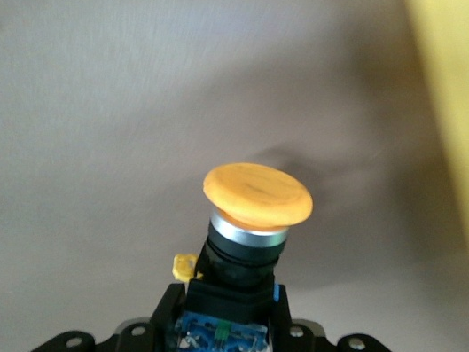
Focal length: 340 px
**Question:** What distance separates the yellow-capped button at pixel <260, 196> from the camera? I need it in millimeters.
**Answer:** 121 mm

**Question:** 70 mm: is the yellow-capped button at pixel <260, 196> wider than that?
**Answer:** No

